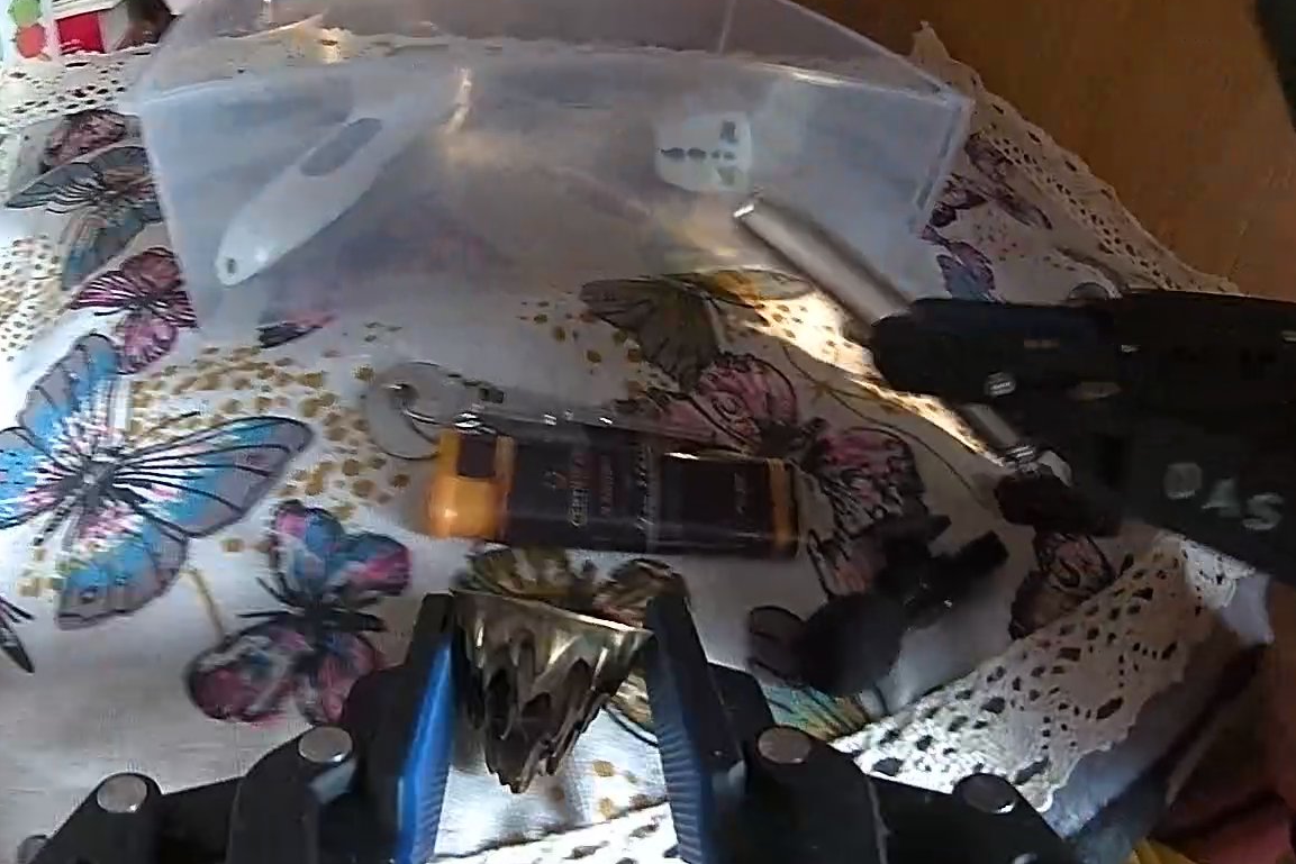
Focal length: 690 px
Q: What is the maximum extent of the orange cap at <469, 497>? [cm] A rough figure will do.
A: 2 cm
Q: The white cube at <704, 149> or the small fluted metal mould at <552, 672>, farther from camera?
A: the white cube
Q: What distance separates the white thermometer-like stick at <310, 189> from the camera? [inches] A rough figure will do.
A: 6 in
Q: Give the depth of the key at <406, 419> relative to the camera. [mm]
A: 161 mm
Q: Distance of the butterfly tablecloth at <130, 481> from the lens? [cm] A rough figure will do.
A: 14 cm
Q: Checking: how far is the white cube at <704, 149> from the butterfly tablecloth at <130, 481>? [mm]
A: 173 mm
